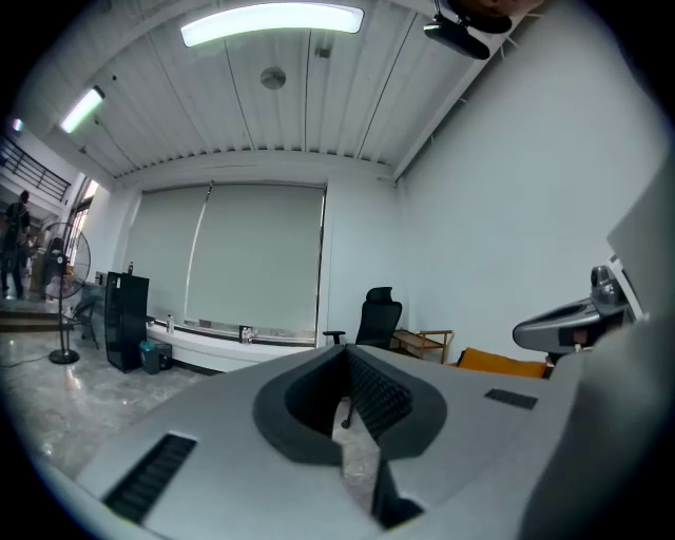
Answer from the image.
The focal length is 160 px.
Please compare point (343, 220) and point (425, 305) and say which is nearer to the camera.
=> Point (425, 305)
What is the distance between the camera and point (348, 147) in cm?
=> 175cm
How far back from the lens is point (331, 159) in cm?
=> 187cm
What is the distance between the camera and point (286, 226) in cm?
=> 191cm
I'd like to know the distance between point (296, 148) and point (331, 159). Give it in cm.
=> 49cm
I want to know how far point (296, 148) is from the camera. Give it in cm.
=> 177cm
